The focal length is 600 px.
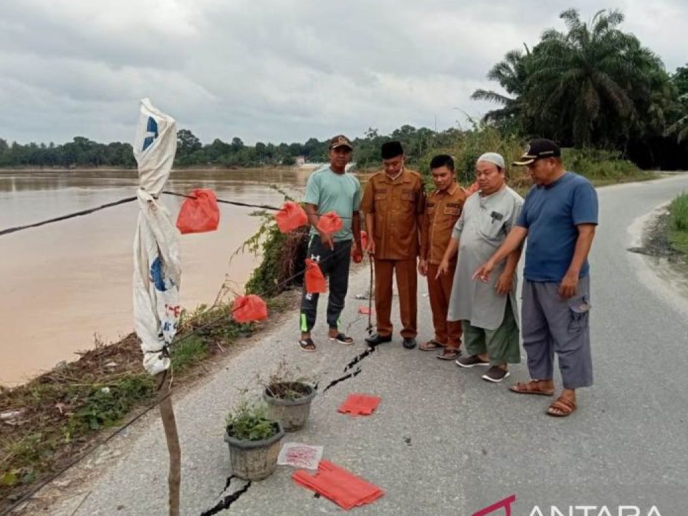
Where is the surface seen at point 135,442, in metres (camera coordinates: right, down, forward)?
(-1.18, 1.05, 3.41)

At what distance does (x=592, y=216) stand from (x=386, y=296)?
2.01 meters

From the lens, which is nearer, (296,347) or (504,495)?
(504,495)

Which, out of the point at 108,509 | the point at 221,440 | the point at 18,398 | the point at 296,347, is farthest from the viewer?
the point at 296,347

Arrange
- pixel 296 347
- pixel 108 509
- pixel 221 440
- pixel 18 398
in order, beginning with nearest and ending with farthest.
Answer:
pixel 108 509 < pixel 221 440 < pixel 18 398 < pixel 296 347

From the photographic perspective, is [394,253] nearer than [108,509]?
No

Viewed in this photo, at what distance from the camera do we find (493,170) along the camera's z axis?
13.4ft

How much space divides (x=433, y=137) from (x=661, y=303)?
570 inches

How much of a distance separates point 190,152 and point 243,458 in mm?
66845

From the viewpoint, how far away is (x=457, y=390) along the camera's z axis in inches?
161

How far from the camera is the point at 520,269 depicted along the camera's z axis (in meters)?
8.20

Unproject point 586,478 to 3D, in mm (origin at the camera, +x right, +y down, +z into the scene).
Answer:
(1199, 1089, 2963)

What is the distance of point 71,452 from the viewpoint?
3370 mm

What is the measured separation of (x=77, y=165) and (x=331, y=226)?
73.3 metres

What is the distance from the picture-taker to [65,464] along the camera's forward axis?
3.21m

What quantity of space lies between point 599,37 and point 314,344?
1337 inches

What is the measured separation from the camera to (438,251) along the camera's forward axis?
184 inches

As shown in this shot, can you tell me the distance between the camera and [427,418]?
367 cm

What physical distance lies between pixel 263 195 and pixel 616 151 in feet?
67.8

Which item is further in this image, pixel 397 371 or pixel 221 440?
pixel 397 371

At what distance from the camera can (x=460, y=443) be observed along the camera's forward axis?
3347 millimetres

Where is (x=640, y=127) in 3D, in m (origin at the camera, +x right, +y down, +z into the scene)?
(17.75, -7.79, 35.88)

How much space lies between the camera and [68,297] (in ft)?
33.0
